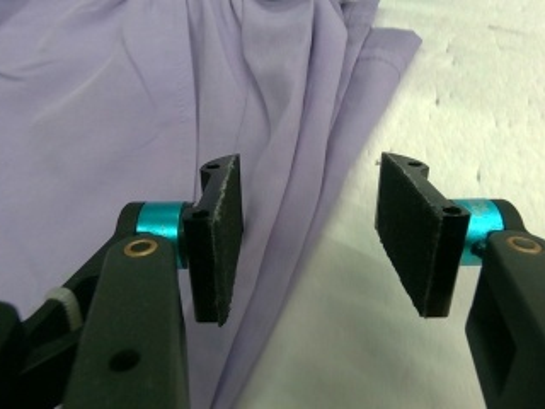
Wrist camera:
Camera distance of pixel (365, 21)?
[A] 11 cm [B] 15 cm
B
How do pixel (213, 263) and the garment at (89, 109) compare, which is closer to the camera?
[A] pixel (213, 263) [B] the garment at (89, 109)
A
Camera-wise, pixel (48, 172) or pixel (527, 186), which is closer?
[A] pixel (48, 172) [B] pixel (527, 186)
B
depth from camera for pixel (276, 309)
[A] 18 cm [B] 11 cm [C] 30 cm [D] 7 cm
B
